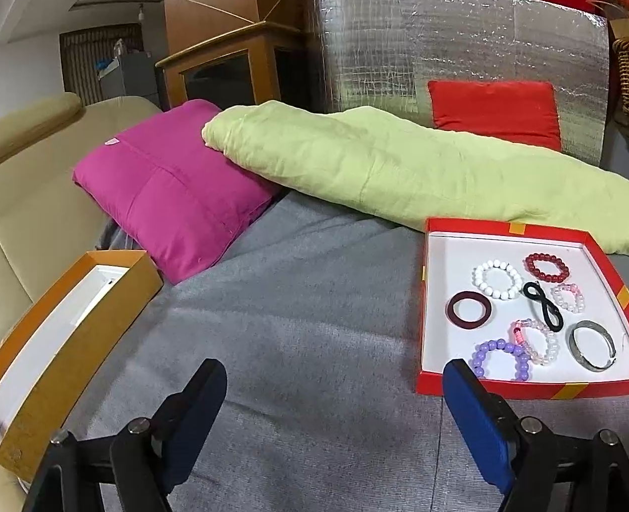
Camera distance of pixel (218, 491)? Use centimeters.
Close to 16.9 centimeters.

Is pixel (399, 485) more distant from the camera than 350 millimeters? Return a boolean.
False

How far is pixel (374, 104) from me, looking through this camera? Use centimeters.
Pixel (374, 104) sits about 92.4 centimeters away.

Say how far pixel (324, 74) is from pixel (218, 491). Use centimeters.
Just about 107.7 centimeters.

